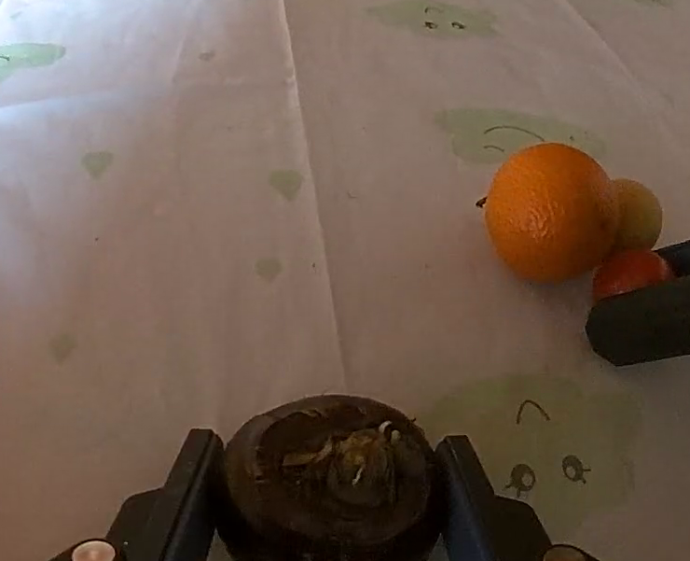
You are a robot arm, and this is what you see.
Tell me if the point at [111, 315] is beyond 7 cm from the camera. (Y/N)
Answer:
Y
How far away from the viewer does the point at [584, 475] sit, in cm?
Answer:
around 12.6 cm
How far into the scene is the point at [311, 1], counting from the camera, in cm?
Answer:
around 26.1 cm
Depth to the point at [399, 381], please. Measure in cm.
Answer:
around 13.8 cm
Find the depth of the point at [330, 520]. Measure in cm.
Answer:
around 9.2 cm
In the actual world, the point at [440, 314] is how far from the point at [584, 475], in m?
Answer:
around 0.057 m
